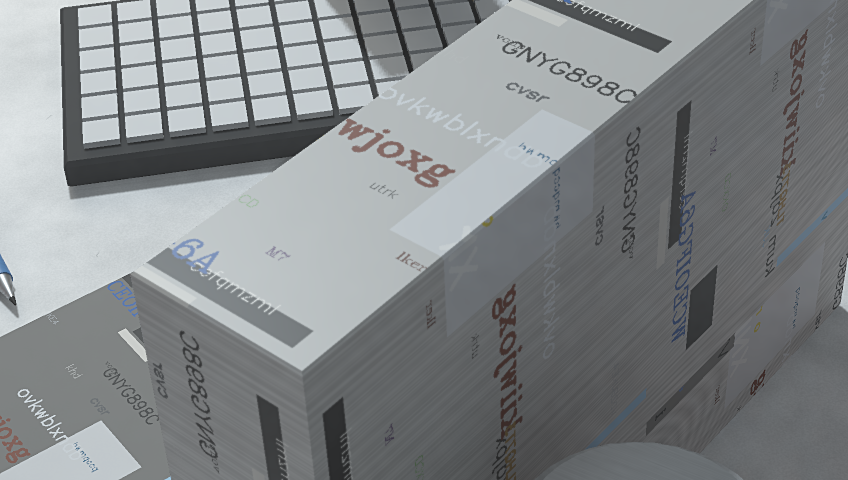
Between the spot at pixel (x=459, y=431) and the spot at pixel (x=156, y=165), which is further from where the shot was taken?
spot at pixel (x=156, y=165)

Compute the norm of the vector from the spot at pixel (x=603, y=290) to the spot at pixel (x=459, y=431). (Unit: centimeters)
6.8

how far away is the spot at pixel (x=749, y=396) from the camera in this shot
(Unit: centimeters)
65.2

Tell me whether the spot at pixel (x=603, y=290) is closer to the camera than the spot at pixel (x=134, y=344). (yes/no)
yes

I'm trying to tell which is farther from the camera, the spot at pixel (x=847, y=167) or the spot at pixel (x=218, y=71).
spot at pixel (x=218, y=71)

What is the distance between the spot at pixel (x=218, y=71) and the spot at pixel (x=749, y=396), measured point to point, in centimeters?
29.8

